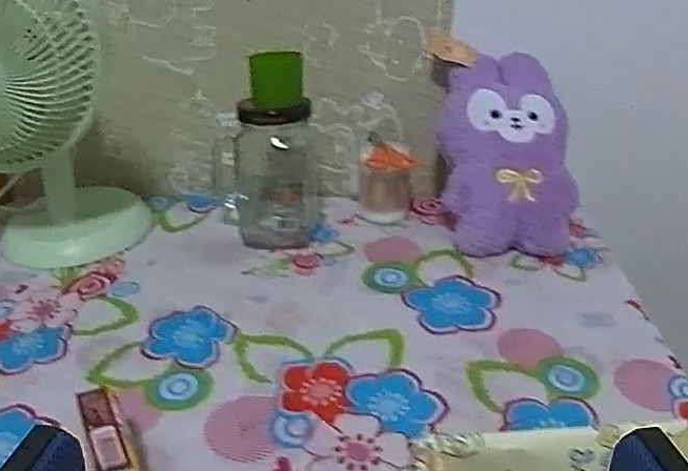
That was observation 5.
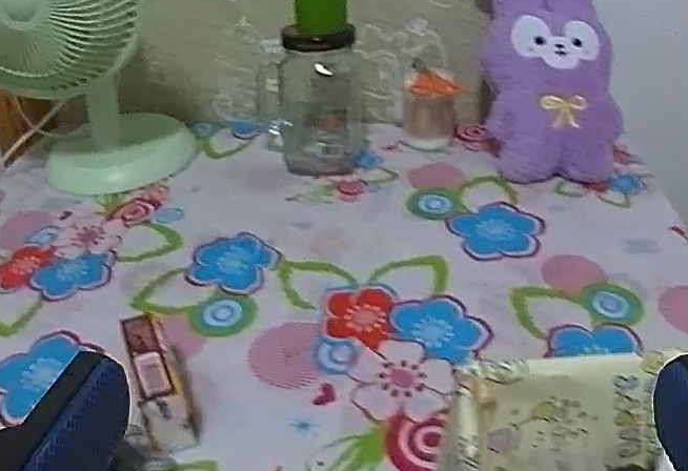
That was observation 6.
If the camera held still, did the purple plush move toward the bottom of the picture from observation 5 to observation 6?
No.

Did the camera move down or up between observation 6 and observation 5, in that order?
Up.

